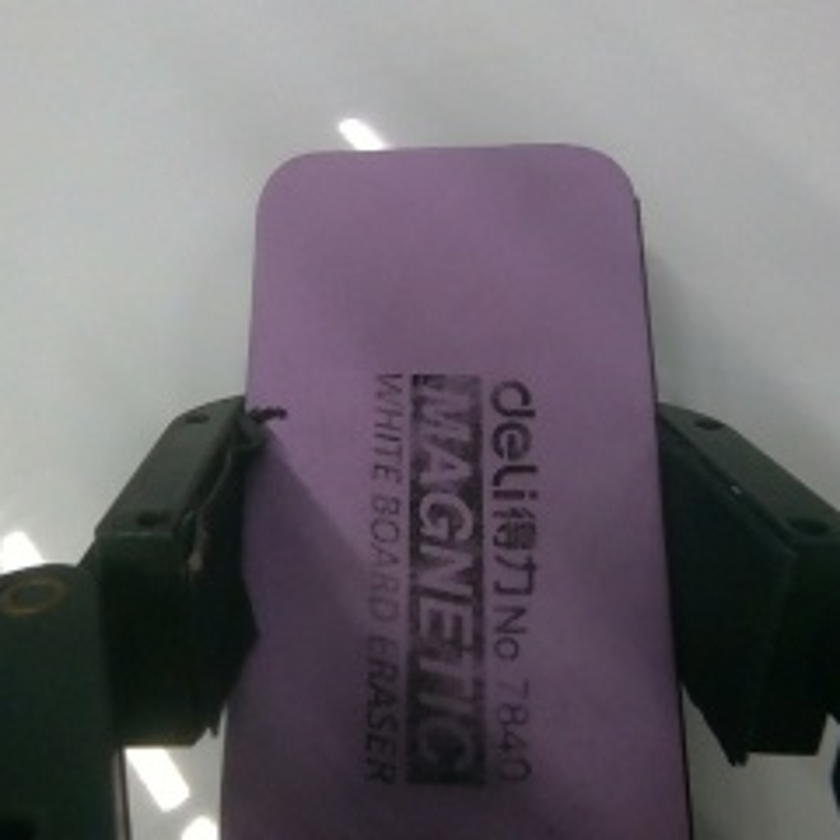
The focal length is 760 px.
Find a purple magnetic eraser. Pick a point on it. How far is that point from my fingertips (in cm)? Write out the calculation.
Where the fingertips would meet: at (426, 463), depth ≈ 11.2 cm
Purple magnetic eraser: at (453, 708), depth ≈ 7.8 cm
Forward = object depth − fingertip depth = 7.8 − 11.2 = -3.4 cm
Right of the fingertips ≈ 0.0 cm
Down from the fingertips ≈ 2.3 cm
Distance = √(forward² + right² + down²) = √((-3.4)² + 0.0² + 2.3²) = 4.1 cm
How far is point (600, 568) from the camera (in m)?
0.080
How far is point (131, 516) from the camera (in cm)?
7.0
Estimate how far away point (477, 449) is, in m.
0.083
